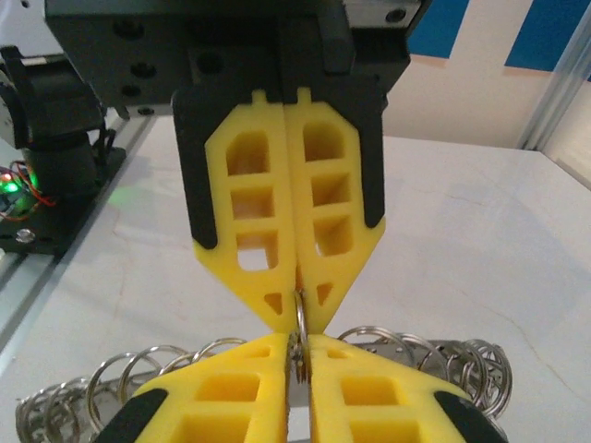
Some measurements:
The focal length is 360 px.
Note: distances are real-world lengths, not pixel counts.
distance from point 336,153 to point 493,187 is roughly 53.7cm
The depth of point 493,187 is 54.5cm.
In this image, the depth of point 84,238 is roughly 35.3cm.
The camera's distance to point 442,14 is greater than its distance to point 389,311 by 26.9cm.
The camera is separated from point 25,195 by 37.5cm.
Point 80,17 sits 7.7cm from the camera.
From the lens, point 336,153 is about 9.4cm away.
